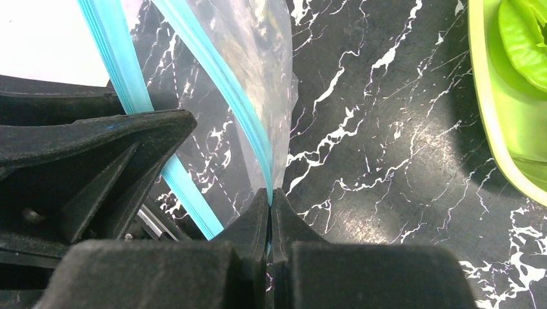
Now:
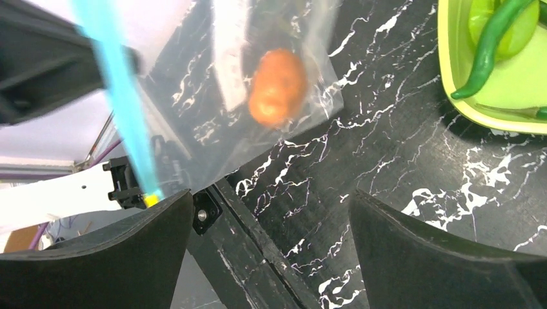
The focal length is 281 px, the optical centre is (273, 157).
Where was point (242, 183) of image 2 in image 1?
hidden
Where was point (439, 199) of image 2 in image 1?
[484, 273]
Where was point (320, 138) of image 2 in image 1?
[321, 204]
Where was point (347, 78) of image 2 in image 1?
[344, 128]
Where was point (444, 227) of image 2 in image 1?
[496, 307]
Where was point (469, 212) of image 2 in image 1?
[526, 288]
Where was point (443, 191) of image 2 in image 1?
[488, 263]
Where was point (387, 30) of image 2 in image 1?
[385, 66]
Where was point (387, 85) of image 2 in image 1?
[396, 136]
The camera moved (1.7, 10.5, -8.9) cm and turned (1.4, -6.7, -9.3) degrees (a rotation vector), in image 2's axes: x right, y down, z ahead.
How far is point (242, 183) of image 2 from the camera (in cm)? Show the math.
In image 1: hidden, so can't triangulate
Estimated depth ≈ 47.8 cm
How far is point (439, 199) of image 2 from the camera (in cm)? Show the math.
In image 1: (484, 273)
Lens distortion: small
Corrected for the turn = (484, 273) rotated by (-1.4, 6.7, 9.3) degrees = (518, 333)
Shift in y = 333 - 199 = 134 px
Pixels from centre = 333 - 157 = 176 px
Depth = (focal length · move down - pixels from centre · move ahead) / shift = (281 · 10.5 - 176 · (-8.9)) / 134 = (2950.5 - (-1566.4)) / 134 = 4516.9 / 134 = 33.7 cm
